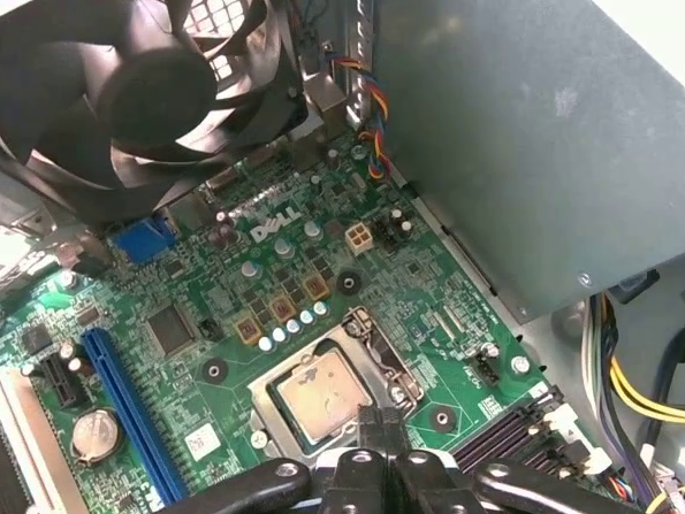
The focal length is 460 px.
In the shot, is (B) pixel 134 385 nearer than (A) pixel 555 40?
No

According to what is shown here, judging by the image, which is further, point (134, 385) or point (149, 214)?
point (134, 385)

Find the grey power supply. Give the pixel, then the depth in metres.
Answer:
(560,128), 0.120 metres

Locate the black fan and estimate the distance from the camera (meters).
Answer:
(145, 83), 0.130 meters

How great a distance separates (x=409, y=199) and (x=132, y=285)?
0.146 m

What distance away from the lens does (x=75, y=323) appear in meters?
0.223

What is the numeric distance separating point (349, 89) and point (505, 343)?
0.478 ft

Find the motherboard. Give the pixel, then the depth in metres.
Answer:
(250, 278), 0.221 metres

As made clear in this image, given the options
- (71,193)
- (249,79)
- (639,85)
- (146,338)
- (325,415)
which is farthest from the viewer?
(146,338)

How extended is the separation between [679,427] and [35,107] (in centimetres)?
28.0

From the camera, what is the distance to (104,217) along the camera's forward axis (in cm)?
16.6

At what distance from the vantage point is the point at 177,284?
0.226 m

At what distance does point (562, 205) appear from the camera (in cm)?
13.9

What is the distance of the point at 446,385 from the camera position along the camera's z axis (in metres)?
0.207

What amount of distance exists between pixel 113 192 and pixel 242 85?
0.064 meters

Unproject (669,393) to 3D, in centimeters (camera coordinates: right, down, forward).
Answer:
(15.5, 6.5, 20.9)

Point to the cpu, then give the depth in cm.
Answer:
[318, 394], 20.1 cm

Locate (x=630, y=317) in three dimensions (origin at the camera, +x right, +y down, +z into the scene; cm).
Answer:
(14.3, 3.0, 22.1)

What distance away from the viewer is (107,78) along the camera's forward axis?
0.125 metres

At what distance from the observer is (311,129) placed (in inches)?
8.35

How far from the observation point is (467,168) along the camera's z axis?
18.0cm
